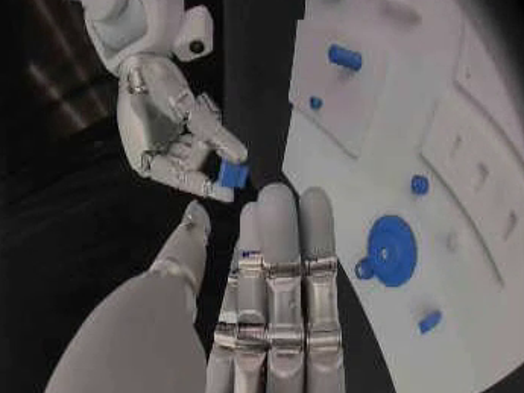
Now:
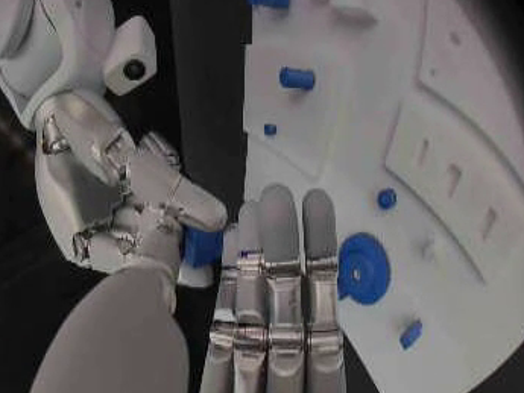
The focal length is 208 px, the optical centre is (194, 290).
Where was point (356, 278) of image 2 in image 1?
[383, 258]
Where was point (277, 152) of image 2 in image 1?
[320, 125]
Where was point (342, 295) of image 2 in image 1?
[369, 274]
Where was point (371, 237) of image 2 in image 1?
[401, 220]
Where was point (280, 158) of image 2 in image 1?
[322, 132]
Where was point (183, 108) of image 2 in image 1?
[229, 72]
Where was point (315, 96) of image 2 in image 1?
[360, 78]
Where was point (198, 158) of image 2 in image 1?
[240, 123]
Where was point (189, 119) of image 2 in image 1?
[234, 83]
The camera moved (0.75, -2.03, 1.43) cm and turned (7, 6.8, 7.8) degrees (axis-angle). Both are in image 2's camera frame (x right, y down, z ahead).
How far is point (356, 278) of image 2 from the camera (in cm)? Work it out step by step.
Same point in image 1: (383, 258)
Lens distortion: too large to triangulate
Depth by eye ≈ 16.5 cm
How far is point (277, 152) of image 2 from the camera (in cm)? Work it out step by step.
Same point in image 1: (320, 125)
Lens distortion: too large to triangulate
Depth by eye ≈ 23.0 cm
